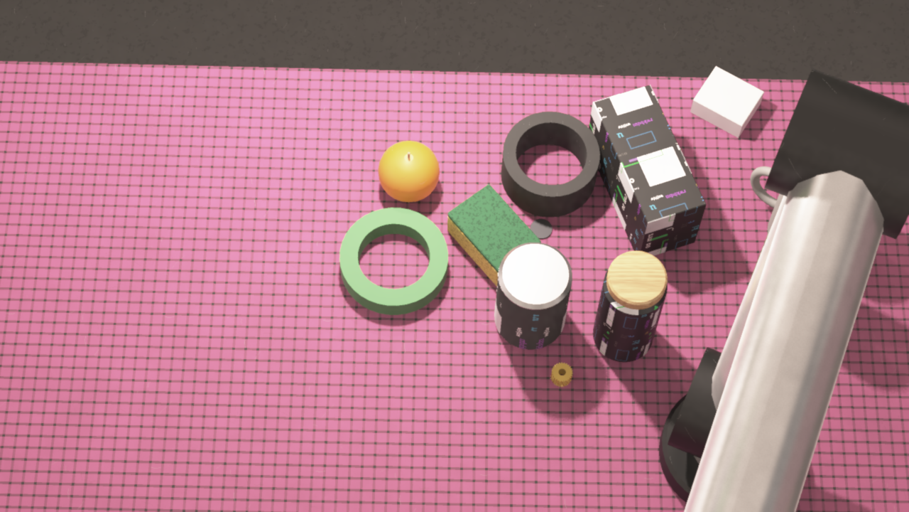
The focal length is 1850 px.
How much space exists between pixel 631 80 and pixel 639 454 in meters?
0.44

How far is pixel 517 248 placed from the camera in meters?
1.85

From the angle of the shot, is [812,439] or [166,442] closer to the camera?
[812,439]

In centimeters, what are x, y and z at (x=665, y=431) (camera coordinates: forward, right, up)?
(185.4, 21.1, -17.5)

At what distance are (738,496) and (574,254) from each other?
0.65m

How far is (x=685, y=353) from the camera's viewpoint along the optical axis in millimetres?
1927

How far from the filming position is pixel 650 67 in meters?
2.93

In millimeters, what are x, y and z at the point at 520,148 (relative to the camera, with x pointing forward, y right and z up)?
(2006, 71, 116)

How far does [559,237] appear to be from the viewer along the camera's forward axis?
198.3 centimetres

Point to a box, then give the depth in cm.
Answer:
(726,102), 202.9 cm

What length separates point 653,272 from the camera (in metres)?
1.80

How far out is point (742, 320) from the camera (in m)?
1.64

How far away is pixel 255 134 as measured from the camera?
2031 mm

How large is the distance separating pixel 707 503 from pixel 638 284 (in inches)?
18.11

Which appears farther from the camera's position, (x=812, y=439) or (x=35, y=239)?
(x=35, y=239)

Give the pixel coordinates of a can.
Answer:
(532,295)

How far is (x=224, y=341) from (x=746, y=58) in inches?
51.08

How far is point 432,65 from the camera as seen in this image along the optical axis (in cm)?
292.2
